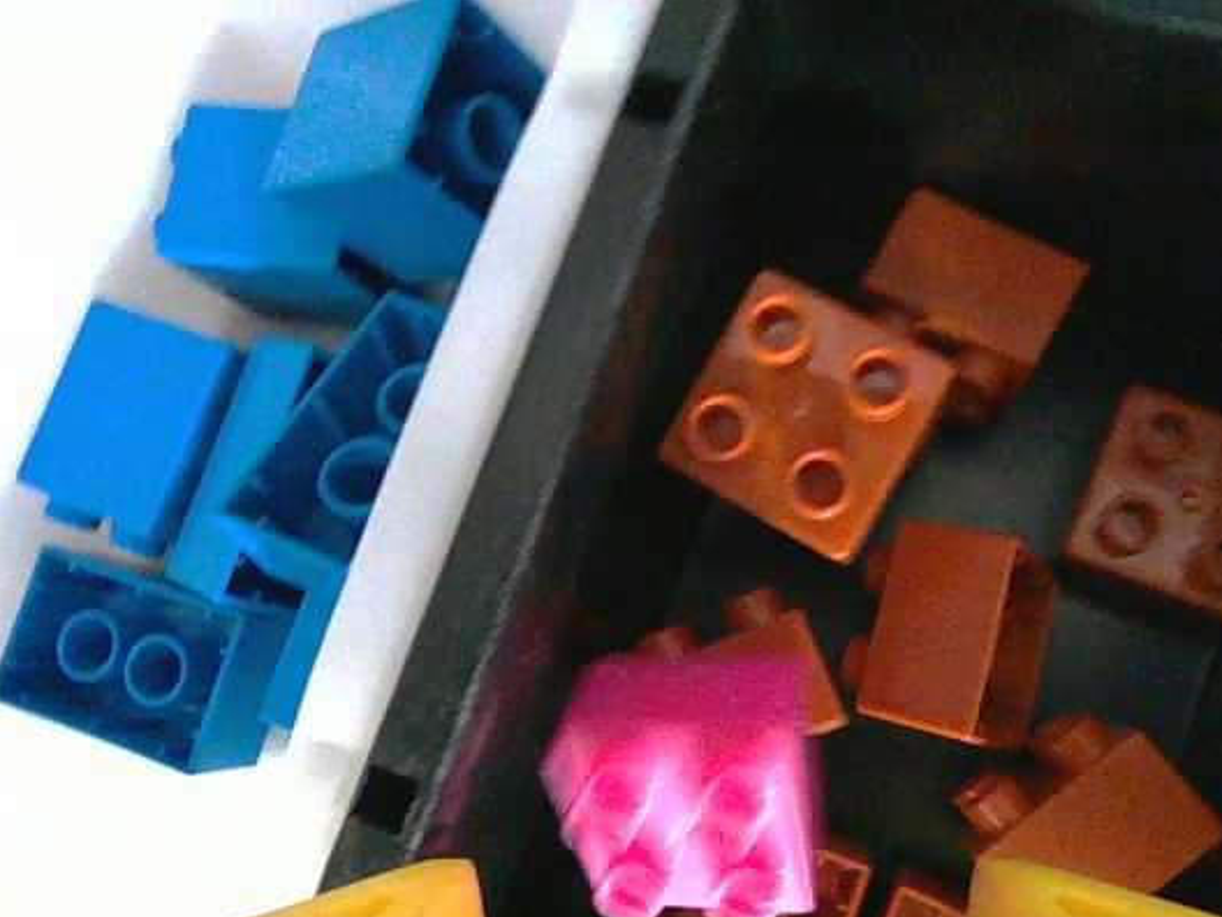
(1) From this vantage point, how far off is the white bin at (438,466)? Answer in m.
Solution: The white bin at (438,466) sits 0.109 metres from the camera.
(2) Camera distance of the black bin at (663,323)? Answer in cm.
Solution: The range from the camera to the black bin at (663,323) is 12.1 centimetres.
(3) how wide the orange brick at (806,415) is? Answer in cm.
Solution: The width across the orange brick at (806,415) works out to 3.2 centimetres.
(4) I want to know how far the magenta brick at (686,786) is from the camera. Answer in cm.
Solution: The distance from the camera to the magenta brick at (686,786) is 11.7 centimetres.
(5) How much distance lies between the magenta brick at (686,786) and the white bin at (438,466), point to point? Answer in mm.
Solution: Measured point to point, the magenta brick at (686,786) and the white bin at (438,466) are 51 millimetres apart.
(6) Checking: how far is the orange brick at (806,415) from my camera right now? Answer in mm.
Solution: The camera is separated from the orange brick at (806,415) by 129 millimetres.
